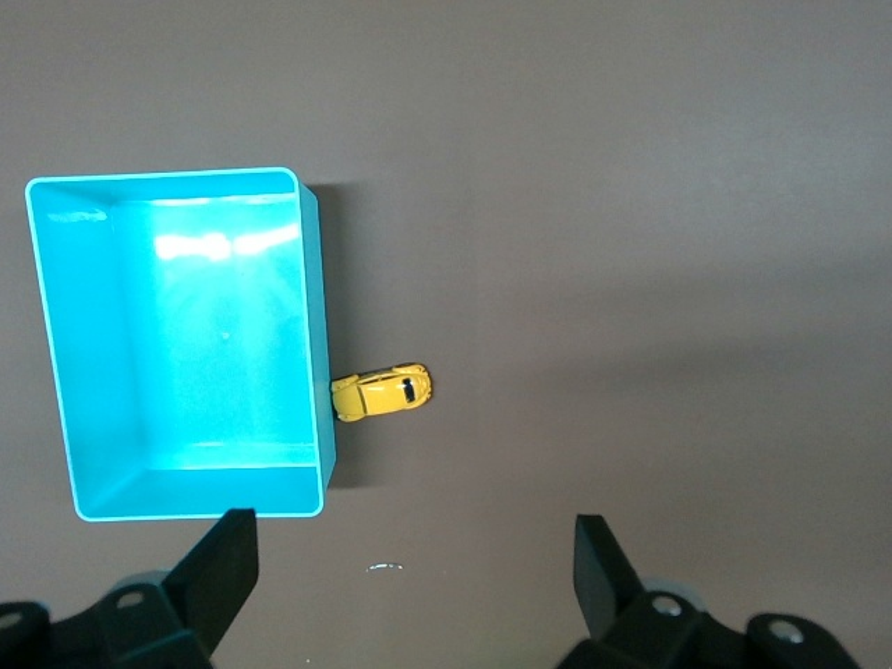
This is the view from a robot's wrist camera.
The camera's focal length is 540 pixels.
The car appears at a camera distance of 56.3 centimetres.
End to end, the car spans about 10.7 centimetres.
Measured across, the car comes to 4.6 centimetres.
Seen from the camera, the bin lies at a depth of 58.7 centimetres.
